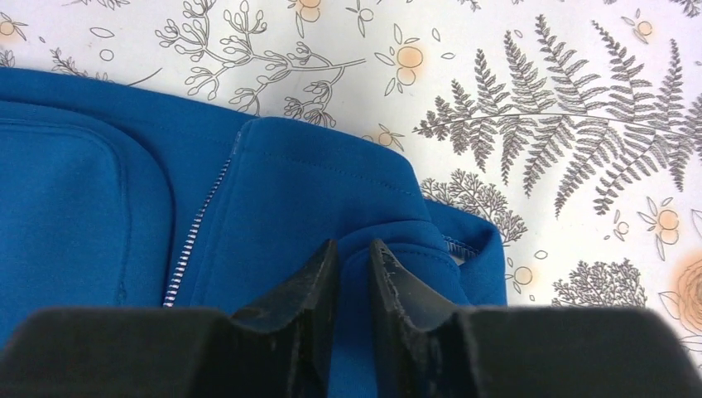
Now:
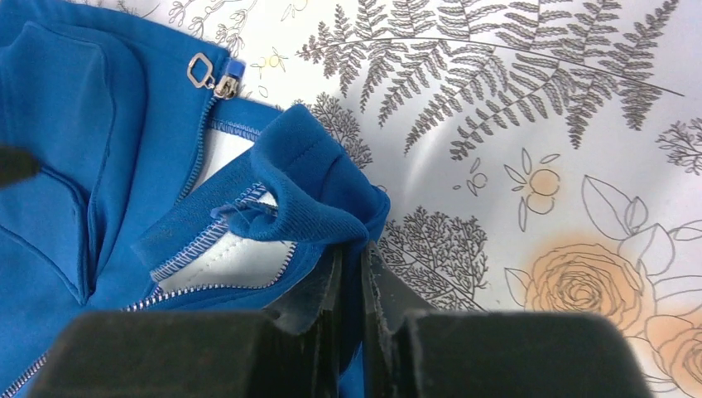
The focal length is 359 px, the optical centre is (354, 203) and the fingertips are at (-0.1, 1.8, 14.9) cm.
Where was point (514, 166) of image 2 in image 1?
[645, 211]
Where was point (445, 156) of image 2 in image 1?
[591, 213]
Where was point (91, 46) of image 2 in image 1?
[58, 132]
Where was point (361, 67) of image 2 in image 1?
[494, 142]
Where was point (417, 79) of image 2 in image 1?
[552, 149]
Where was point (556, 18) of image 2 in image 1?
[645, 98]
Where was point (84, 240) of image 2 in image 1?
out of view
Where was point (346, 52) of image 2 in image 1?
[475, 128]
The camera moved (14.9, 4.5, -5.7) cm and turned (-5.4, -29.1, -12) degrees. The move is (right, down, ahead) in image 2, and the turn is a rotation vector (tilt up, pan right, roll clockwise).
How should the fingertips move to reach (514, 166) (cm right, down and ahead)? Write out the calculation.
Match in image 1: (645, 211)
Lens distortion: small
Corrected for the turn = (645, 211) rotated by (5.4, 29.1, 12) degrees = (1217, 323)
Shift in x = 1217 - 514 = 703 px
Pixels from centre = 1217 - 354 = 863 px
Depth = (focal length * move right - pixels from centre * move ahead) / shift = (359 * 14.9 - 863 * (-5.7)) / 703 = (5349.1 - (-4919.1)) / 703 = 10268.2 / 703 = 14.6 cm
Right of the camera = (x - centre x) * depth / focal length = (514 - 354) * 14.6 / 359 = 6.5 cm
Down from the camera = (y - centre y) * depth / focal length = (166 - 203) * 14.6 / 359 = -1.5 cm
Offset = (right, down, depth) - fingertips = (6.5, -1.5, 14.6) - (-0.1, 1.8, 14.9) = (6.6, -3.3, -0.3) cm
If I closed now, would that point be between the fingertips? no
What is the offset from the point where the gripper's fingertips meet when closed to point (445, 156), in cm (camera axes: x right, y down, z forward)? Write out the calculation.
Match in image 1: (591, 213)
Lens distortion: small
Corrected for the turn = (591, 213) rotated by (5.4, 29.1, 12) degrees = (1025, 290)
Shift in x = 1025 - 445 = 580 px
Pixels from centre = 1025 - 354 = 671 px
Depth = (focal length * move right - pixels from centre * move ahead) / shift = (359 * 14.9 - 671 * (-5.7)) / 580 = (5349.1 - (-3824.7)) / 580 = 9173.8 / 580 = 15.8 cm
Right of the camera = (x - centre x) * depth / focal length = (445 - 354) * 15.8 / 359 = 4.0 cm
Down from the camera = (y - centre y) * depth / focal length = (156 - 203) * 15.8 / 359 = -2.1 cm
Offset = (right, down, depth) - fingertips = (4.0, -2.1, 15.8) - (-0.1, 1.8, 14.9) = (4.1, -3.9, 0.9) cm
If I closed now, would that point be between the fingertips? no
